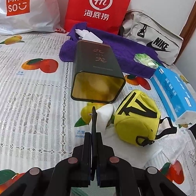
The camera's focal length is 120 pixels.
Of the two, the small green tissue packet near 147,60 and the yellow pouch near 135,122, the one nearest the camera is the yellow pouch.
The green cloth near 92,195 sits 11 centimetres from the camera.
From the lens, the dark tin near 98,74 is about 17 centimetres away.
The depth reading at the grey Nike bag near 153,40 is 46 centimetres.
